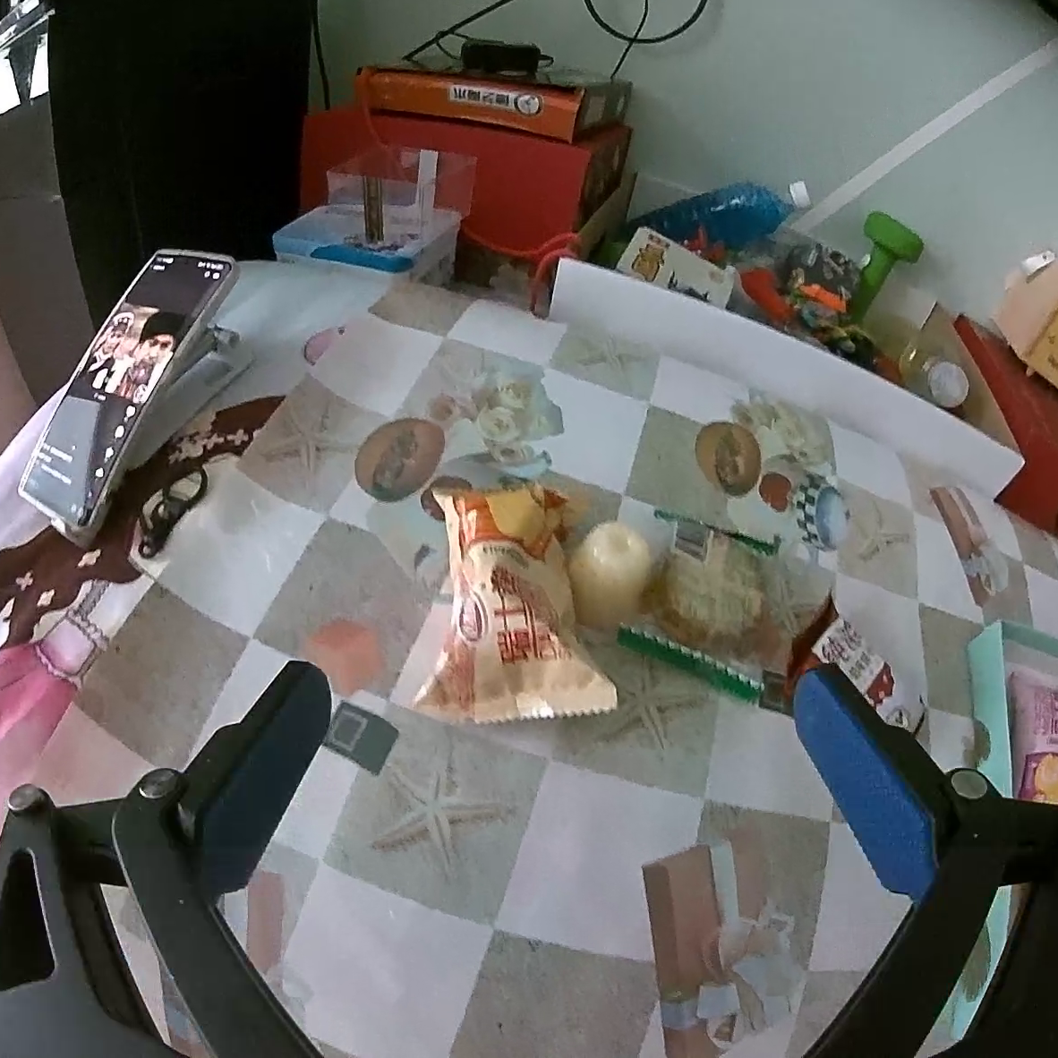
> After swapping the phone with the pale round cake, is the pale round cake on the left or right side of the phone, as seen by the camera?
left
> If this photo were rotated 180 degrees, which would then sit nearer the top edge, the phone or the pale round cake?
the pale round cake
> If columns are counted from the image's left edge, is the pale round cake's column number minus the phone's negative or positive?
positive
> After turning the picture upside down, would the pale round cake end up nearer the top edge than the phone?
yes
